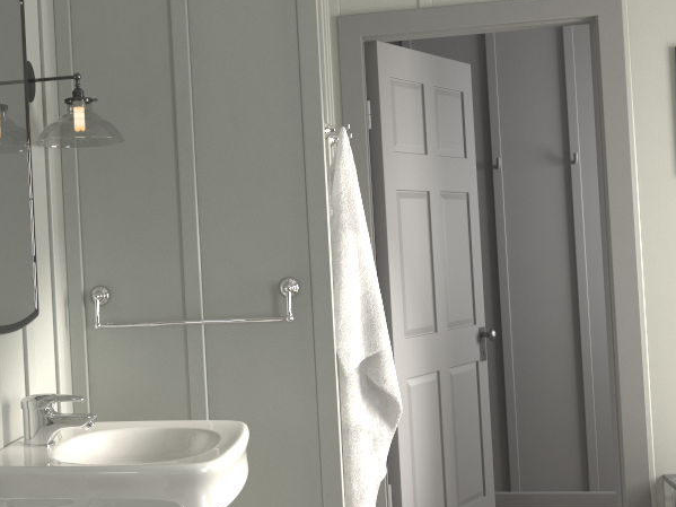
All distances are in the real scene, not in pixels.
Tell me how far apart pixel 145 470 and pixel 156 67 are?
1268 mm

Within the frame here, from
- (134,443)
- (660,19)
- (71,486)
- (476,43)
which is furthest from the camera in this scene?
(476,43)

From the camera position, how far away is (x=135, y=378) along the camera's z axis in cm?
281

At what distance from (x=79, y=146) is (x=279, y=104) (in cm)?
57

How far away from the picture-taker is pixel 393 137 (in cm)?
392

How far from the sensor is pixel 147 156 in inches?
111

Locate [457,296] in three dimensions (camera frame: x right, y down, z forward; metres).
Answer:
(0.49, 0.18, 4.32)

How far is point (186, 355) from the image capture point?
2.81 meters

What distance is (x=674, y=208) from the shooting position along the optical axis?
12.4 feet

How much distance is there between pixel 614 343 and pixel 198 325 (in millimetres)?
1702

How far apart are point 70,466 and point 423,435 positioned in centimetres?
221

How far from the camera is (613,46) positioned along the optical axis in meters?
3.75

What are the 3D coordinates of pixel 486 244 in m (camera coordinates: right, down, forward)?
(0.72, -0.05, 5.10)

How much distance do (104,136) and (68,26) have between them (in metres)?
0.52

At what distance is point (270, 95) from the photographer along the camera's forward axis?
2795mm

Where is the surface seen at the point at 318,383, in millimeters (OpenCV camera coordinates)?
(-56, 359, 2788)

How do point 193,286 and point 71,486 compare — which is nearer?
point 71,486

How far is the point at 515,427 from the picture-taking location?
508 centimetres

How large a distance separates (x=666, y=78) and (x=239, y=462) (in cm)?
232

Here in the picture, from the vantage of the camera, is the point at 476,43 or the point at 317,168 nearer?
the point at 317,168

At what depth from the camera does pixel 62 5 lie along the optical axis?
9.19 feet

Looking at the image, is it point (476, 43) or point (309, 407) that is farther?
point (476, 43)

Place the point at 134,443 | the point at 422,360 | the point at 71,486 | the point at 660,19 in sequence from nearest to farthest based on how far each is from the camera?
the point at 71,486
the point at 134,443
the point at 660,19
the point at 422,360
